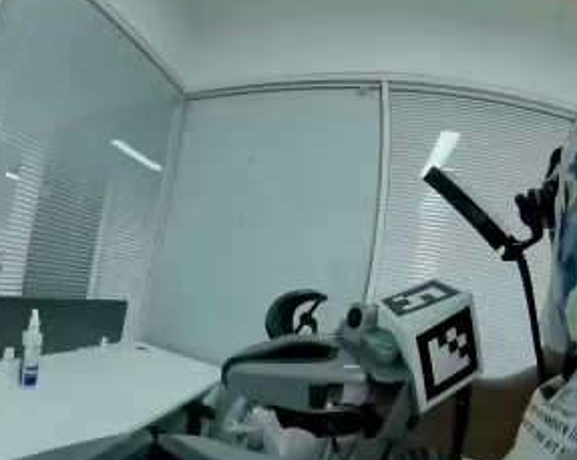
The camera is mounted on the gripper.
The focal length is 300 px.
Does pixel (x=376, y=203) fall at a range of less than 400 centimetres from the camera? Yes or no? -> Yes
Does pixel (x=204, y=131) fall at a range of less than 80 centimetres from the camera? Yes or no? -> No
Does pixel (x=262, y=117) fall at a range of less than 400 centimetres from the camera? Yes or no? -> Yes
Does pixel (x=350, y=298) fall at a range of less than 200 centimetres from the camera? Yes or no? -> Yes
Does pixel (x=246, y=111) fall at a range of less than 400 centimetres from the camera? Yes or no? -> Yes
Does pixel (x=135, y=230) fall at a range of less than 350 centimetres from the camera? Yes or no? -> Yes
